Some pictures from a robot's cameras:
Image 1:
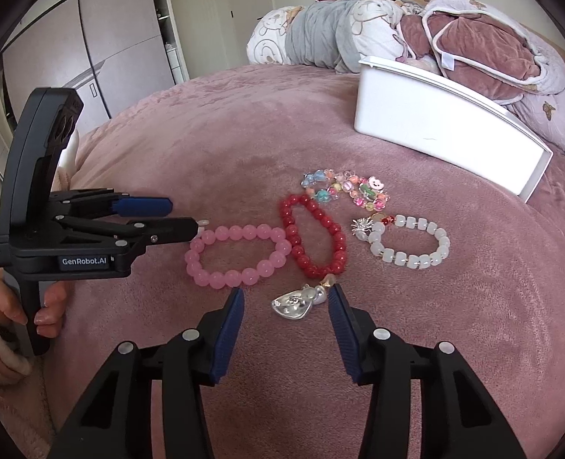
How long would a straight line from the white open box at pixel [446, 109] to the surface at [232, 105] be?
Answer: About 0.293 metres apart.
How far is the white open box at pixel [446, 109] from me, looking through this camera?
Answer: 0.183 metres, roughly.
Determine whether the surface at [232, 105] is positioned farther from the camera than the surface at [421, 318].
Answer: Yes.
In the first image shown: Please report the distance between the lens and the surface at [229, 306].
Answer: Its depth is about 0.095 metres.
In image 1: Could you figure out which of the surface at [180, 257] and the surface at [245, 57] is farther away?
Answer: The surface at [245, 57] lies farther out.
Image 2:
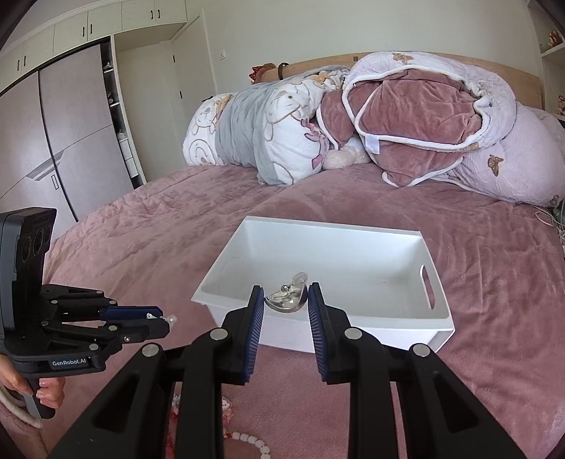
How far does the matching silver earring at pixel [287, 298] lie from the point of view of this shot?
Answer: Its depth is about 0.124 metres.
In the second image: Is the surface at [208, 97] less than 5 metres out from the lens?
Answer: Yes.
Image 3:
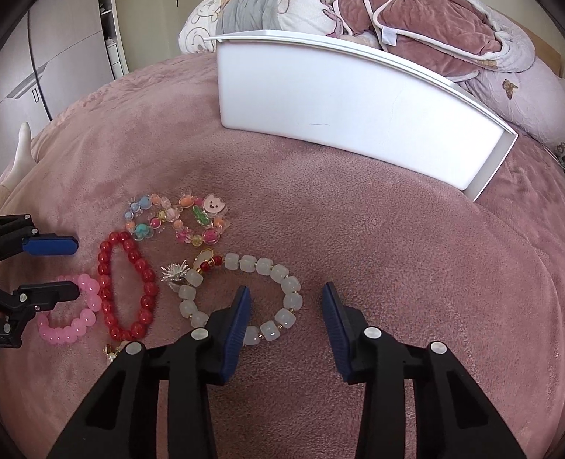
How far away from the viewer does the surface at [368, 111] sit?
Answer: Depth: 0.162 metres.
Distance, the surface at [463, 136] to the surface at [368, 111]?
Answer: Approximately 0.096 metres.
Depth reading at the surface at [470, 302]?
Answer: Looks like 0.104 metres.
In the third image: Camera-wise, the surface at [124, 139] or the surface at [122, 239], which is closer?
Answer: The surface at [122, 239].
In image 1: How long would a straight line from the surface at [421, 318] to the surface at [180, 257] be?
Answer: Roughly 0.181 metres.
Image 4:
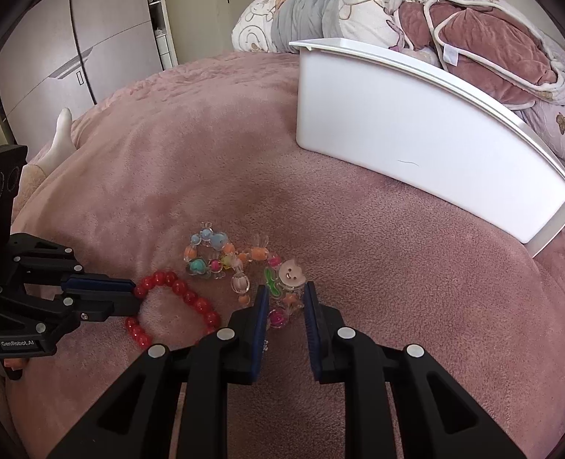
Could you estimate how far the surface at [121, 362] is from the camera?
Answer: About 0.095 metres from the camera.
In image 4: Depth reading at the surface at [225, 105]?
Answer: It's roughly 0.226 metres from the lens.
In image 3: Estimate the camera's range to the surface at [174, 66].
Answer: Approximately 0.688 metres.
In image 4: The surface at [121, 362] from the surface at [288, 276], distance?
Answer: 0.121 metres or so.
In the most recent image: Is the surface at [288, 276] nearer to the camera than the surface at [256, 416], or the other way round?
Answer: The surface at [256, 416].
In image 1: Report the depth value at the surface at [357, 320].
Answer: Around 0.083 metres.
